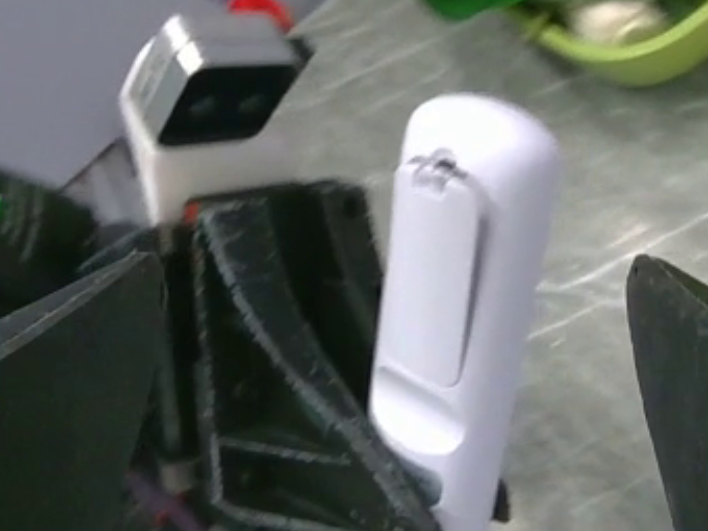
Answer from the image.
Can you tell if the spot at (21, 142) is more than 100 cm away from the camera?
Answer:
Nope
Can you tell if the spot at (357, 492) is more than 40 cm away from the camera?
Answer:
Nope
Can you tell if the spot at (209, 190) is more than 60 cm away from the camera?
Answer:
Nope
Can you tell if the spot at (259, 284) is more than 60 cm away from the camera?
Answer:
Nope
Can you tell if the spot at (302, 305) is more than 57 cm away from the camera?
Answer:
Nope
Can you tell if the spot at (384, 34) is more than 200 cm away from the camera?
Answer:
Nope
